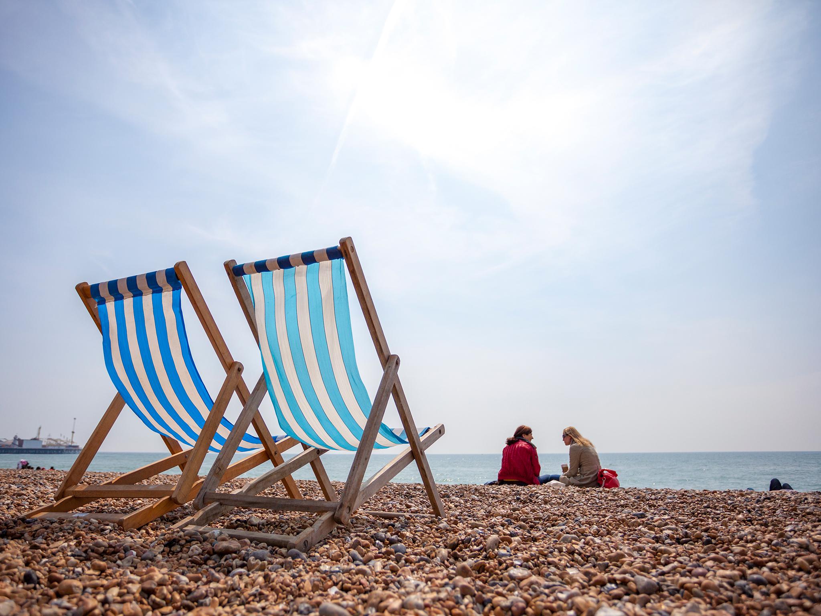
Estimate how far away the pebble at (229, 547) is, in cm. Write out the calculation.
Edge pixels: (213, 549), (241, 546)
Real size ≈ 14.3 cm
Apparent size = √((241 - 213)² + (549 - 546)²) = 28 px
Focal length ≈ 480 px
Distance = focal length × real size / apparent size = 480 × 14.3 / 28 = 245.1 cm
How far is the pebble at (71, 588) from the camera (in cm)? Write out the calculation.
Edge pixels: (56, 589), (83, 585)
Real size ≈ 9.8 cm
Apparent size = √((83 - 56)² + (589 - 585)²) = 27 px
Distance = focal length × real size / apparent size = 480 × 9.8 / 27 = 174.2 cm
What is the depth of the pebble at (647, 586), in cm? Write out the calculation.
Edge pixels: (635, 585), (658, 585)
Real size ≈ 9.0 cm
Apparent size = 658 - 635 = 23 px
Distance = focal length × real size / apparent size = 480 × 9.0 / 23 = 187.8 cm
